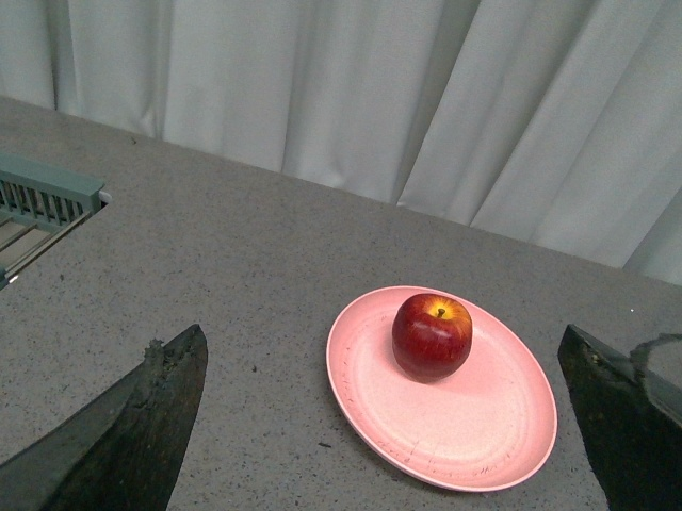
Prompt: Along the approach direction, how far must the gripper still advance to reach the apple seen at 432,334 (inches)? Number only.
Response: 8.5

